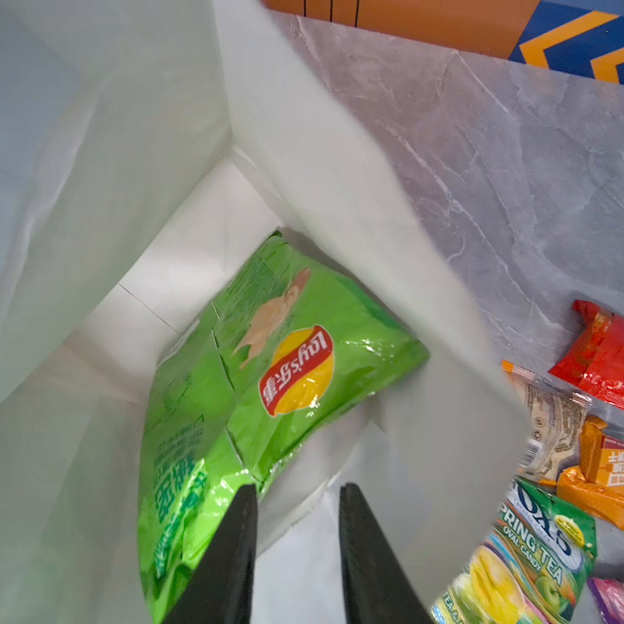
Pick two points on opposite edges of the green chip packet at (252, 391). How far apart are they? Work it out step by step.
Physical size ≈ 13.5 cm
Opposite edges: (139, 503), (358, 287)
Size in the image = √((358 - 139)² + (503 - 287)²) = 308 px
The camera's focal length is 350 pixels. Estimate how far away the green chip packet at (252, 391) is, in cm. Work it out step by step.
Distance = focal length · physical size / size in the image = 350 · 13.5 / 308 = 15.3 cm
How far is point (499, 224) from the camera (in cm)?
38.2
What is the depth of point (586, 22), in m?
0.39
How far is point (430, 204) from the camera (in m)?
0.39
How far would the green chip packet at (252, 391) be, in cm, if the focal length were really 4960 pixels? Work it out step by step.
Distance = focal length · physical size / size in the image = 4960 · 13.5 / 308 = 217.4 cm
